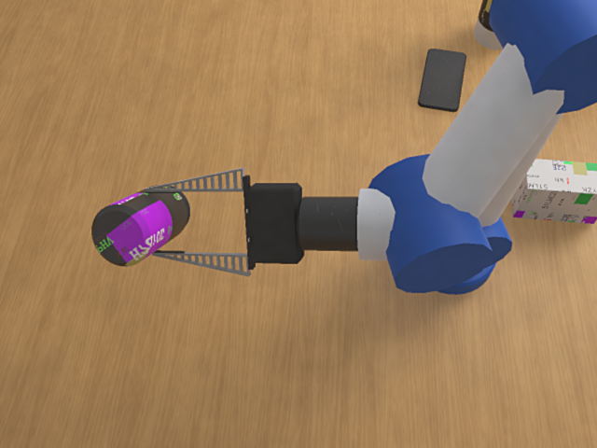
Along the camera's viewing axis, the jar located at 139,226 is 65.3 cm out.
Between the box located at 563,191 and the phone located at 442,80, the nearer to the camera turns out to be the box.
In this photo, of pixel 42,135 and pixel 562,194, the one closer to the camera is pixel 562,194.
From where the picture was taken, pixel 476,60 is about 120.4 cm away.
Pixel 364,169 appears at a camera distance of 106.7 cm.
